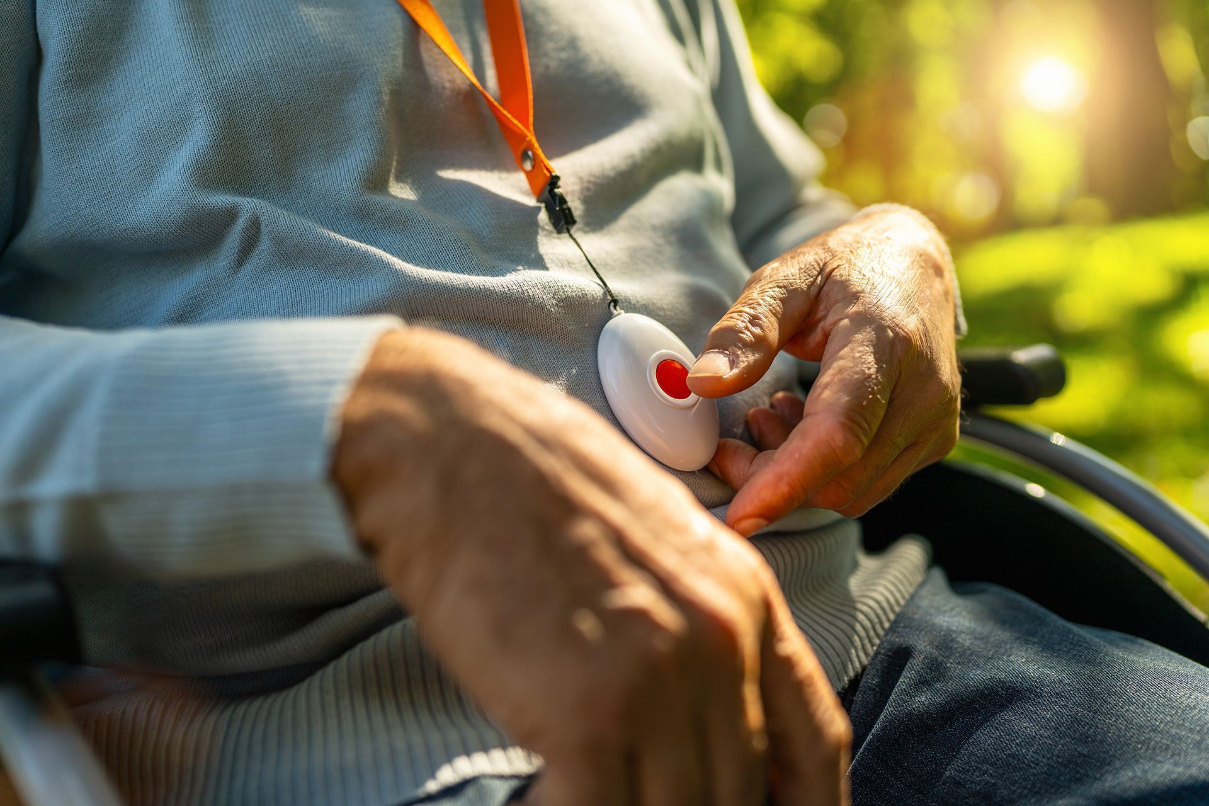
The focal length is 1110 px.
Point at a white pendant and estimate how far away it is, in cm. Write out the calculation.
Pixel: (655, 391)
Endpoints: (613, 317), (699, 469)
Span in pixels = sqrt((699 - 613)**2 + (469 - 317)**2) = 175 px
Real span ~ 5.6 cm
Depth = focal length * real span / span in pixels = 1110 * 5.6 / 175 = 35.5 cm
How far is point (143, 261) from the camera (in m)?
0.35
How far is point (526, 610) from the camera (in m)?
0.23
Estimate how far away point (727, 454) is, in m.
0.37
